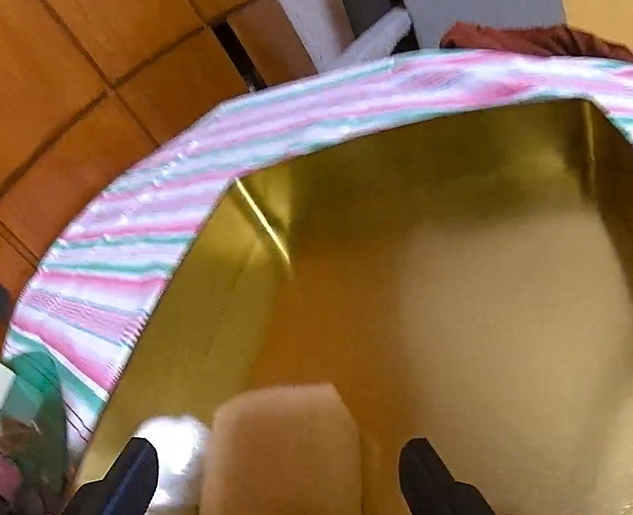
1. What's the additional depth of point (20, 78) compared with point (386, 130)? Give it in mm. Leave out the unit.
325
2. How far is point (127, 302) away from point (93, 164)? Give it in mm. Leave out the unit.
549
3. Kindly provide the distance between point (535, 31) and point (164, 448). Give it in mm. Leave out the unit.
642
4. Is the separation between point (164, 448) and the camera under 73 millimetres? (yes/no)
No
